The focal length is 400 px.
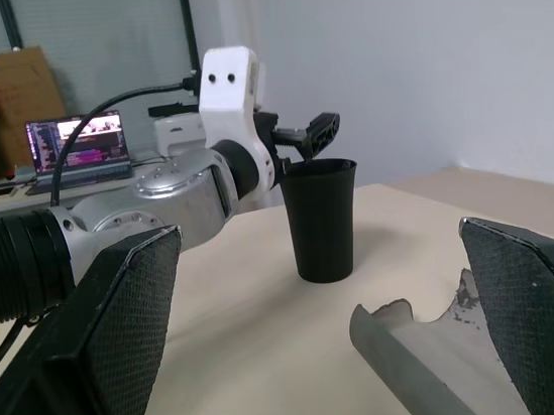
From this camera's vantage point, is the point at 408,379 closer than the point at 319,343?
Yes

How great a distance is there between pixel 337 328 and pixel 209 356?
0.350 ft

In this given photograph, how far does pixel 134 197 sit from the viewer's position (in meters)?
0.254

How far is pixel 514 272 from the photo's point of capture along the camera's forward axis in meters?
0.077

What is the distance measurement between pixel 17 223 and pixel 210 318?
0.198 m

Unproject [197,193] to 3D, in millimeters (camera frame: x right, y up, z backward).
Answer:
(-53, 9, -268)

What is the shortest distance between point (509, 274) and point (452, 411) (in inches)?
6.36

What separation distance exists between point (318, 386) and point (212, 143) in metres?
0.205

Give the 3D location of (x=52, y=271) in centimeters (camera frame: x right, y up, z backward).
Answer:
(-12.0, -3.4, -21.3)

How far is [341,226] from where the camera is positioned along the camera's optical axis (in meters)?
0.396

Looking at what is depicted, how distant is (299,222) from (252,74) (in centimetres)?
15.1

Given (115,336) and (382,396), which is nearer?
(115,336)

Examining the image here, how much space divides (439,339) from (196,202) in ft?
0.681

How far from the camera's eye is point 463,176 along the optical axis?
721 mm

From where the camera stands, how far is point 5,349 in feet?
0.787

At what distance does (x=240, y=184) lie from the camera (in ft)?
1.028

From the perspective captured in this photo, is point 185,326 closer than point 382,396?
No

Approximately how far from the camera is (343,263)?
409 mm

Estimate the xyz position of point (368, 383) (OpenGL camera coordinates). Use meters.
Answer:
(0.063, -0.120, -0.268)

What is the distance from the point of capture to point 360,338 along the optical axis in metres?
0.285

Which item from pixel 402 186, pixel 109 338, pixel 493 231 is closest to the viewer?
pixel 109 338

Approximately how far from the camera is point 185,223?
0.267 metres

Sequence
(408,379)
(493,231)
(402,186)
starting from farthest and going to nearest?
(402,186) > (408,379) > (493,231)
